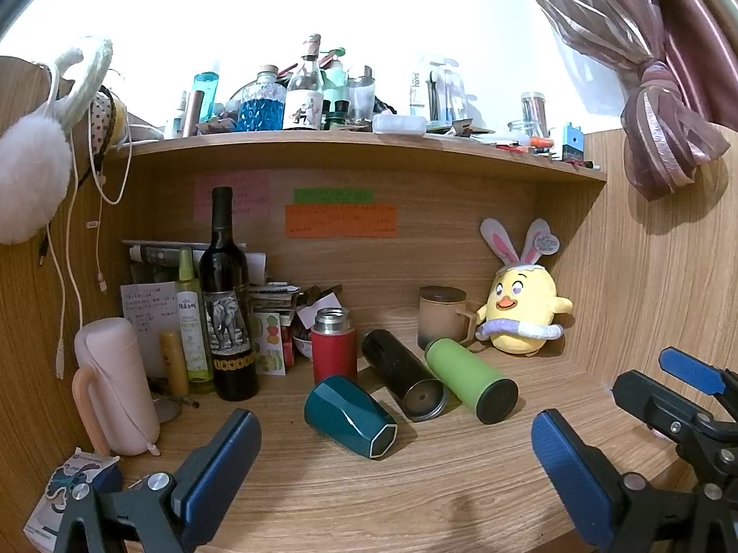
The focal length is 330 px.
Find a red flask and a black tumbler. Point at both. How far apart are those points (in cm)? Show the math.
Red flask: pixel (335, 344), depth ≈ 40.6 cm
Black tumbler: pixel (405, 375), depth ≈ 41.4 cm
Difference in the image plane ≈ 9.7 cm
Depth difference = 41.4 - 40.6 = 0.8 cm
Straight-line distance = sqrt(difference in the image plane^2 + depth difference^2) = sqrt(9.7^2 + 0.8^2) = 9.7 cm
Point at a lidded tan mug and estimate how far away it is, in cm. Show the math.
Pixel: (444, 316)
Edge pixels: (418, 317), (475, 317)
Size in pixels = 475 - 418 = 57 px
Real size ≈ 10.8 cm
Depth = focal length * real size / size in pixels = 330 * 10.8 / 57 = 62.5 cm
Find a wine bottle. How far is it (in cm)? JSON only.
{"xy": [227, 306], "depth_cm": 37.9}
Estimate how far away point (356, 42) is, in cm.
47.5
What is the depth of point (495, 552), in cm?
21.3
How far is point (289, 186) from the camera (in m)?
0.531
